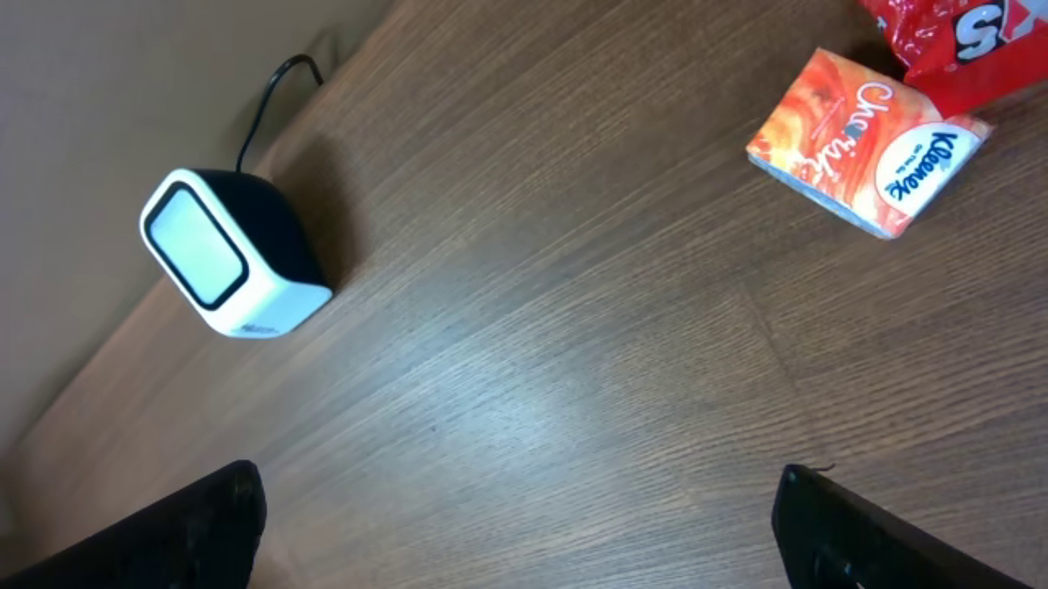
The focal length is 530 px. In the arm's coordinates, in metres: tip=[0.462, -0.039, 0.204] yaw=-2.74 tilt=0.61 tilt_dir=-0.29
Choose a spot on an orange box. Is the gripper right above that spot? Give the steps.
Orange box: at (857, 141)
Where the gripper would land: (711, 343)
Error right in the image: about 0.060 m
Error up in the image: about 0.093 m
Image right, in the arm's axes = (cos(yaw), sin(yaw)) = (cos(-2.74), sin(-2.74)) = (-0.920, -0.391)
Image up, in the arm's axes = (-sin(yaw), cos(yaw)) = (0.391, -0.920)
Move = error right * image right + error up * image up = 0.060 * (-0.920, -0.391) + 0.093 * (0.391, -0.920) = (-0.019, -0.109) m
Goal = tip + move = (0.462, -0.039) + (-0.019, -0.109) = (0.443, -0.148) m
Distance to move = sqrt((-0.019)^2 + (-0.109)^2) = 0.111 m
Lined up (within 0.02 m)? 0.111 >= 0.02, so no
